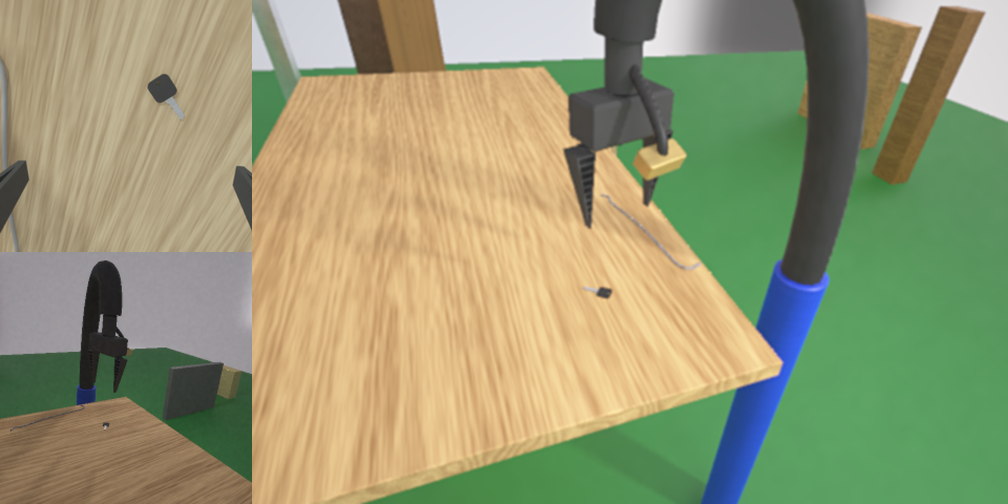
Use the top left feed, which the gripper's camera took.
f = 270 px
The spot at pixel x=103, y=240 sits 343 millimetres from the camera.
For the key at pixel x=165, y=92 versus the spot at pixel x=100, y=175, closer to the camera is the key at pixel x=165, y=92.
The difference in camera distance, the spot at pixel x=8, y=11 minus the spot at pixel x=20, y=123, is -44 millimetres.
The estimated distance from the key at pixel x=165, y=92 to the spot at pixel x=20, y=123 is 150 millimetres.
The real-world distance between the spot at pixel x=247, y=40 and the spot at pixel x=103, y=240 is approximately 277 millimetres.
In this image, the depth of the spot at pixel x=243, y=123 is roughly 264 millimetres.
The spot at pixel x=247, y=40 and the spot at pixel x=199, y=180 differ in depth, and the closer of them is the spot at pixel x=247, y=40.
